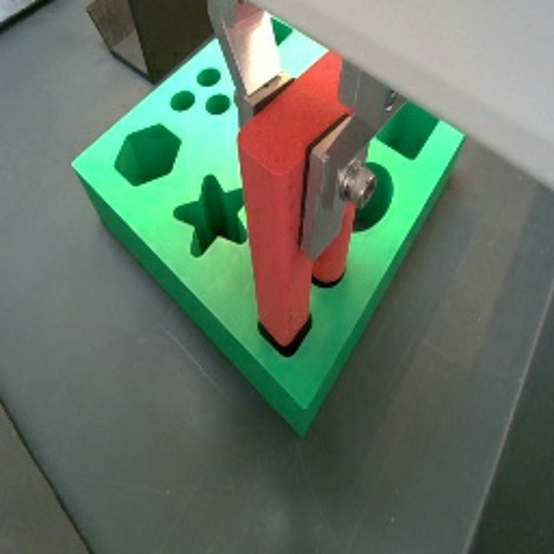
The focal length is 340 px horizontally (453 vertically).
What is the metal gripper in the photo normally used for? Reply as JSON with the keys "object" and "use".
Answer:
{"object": "metal gripper", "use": "grasping and moving objects"}
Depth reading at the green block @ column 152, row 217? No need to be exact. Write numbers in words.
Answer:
twenty-four centimetres
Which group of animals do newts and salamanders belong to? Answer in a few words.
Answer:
Amphibians
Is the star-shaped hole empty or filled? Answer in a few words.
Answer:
It is empty.
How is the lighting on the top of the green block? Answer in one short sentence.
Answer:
The top is brightly lit, with a pale glare toward its far side.
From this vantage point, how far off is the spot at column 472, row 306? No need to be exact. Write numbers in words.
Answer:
twenty-six centimetres
